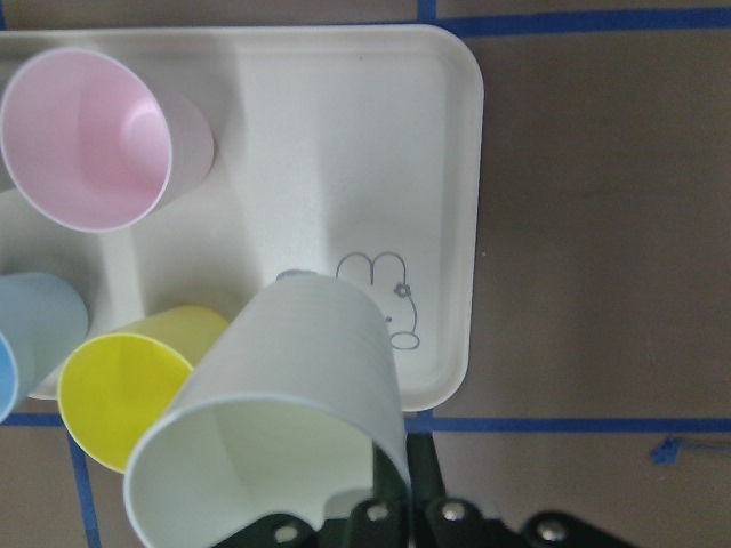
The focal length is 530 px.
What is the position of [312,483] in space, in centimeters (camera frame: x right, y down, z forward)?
(-2.0, 7.4, 18.8)

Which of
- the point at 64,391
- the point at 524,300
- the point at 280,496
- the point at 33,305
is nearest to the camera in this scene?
the point at 280,496

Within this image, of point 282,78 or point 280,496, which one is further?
point 282,78

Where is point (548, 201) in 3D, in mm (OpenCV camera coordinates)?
(104, -43, 305)

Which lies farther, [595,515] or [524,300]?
[595,515]

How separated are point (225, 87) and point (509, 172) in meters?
0.167

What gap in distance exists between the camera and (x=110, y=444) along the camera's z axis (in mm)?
271

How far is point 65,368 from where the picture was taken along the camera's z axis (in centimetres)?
25.3

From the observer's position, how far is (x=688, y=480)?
34.5cm

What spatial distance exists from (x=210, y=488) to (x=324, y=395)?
72 millimetres

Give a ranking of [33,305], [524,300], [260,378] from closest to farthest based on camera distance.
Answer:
1. [260,378]
2. [33,305]
3. [524,300]

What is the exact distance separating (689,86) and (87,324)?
0.375m

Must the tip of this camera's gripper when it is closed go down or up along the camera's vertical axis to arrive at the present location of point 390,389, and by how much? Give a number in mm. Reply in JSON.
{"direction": "up", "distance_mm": 24}

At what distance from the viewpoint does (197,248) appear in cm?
32.1

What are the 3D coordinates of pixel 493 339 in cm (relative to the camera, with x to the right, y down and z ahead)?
(7.8, 3.9, 32.8)

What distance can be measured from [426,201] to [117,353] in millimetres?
191

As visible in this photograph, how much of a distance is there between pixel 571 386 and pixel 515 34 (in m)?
0.210

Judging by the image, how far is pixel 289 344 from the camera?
0.149 meters

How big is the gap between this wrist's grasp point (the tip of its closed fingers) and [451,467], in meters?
0.209

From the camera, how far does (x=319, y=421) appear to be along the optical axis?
7.59 inches

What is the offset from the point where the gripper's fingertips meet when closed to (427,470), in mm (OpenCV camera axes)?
(3, -8, -26)

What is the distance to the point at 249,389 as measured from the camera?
0.127m

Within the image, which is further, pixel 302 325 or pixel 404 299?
pixel 404 299

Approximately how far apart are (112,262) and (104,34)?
12.9 cm

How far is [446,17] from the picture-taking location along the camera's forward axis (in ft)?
0.928

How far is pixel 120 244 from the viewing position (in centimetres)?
32.2

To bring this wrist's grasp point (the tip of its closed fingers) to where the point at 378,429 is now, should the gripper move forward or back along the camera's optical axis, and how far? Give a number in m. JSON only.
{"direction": "back", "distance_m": 0.028}
